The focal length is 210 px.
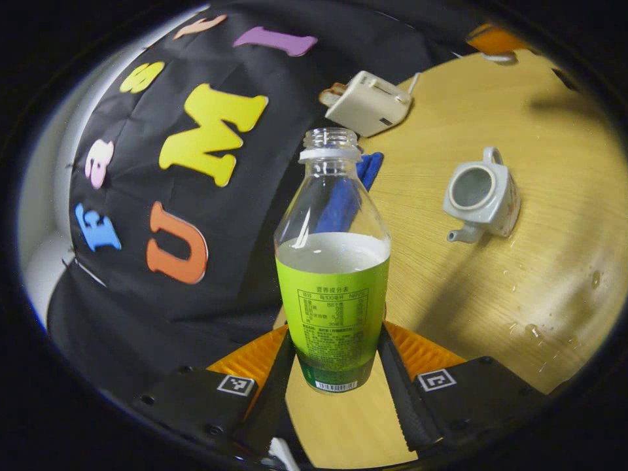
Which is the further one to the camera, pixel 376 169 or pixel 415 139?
pixel 376 169

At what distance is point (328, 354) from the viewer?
0.316ft

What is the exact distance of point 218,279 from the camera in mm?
683

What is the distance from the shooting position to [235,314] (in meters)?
0.74

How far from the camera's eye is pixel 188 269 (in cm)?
65.9

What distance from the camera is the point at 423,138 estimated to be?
1.006 feet

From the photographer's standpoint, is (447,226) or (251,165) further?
(251,165)

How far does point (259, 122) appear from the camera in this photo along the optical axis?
0.53 m

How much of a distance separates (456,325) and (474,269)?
0.214ft

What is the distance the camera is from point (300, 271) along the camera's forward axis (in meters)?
0.09

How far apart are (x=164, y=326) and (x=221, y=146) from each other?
87.1cm

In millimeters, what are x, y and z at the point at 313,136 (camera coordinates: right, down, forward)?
(-1, -53, 88)

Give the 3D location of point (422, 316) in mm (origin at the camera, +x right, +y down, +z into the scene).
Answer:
(121, 104, 196)

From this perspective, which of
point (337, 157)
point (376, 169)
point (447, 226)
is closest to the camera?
point (337, 157)

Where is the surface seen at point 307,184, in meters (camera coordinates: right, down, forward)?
(-0.003, -0.027, 0.094)

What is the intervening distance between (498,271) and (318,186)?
17.5cm

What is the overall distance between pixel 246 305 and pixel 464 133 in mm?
851

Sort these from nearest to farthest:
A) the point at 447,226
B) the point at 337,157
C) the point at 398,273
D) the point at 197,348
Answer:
the point at 337,157
the point at 447,226
the point at 398,273
the point at 197,348

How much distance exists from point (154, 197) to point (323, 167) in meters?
0.76

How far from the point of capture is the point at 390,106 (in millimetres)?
345

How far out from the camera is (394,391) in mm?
70

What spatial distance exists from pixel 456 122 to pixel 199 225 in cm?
73.7

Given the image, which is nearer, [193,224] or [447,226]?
[447,226]
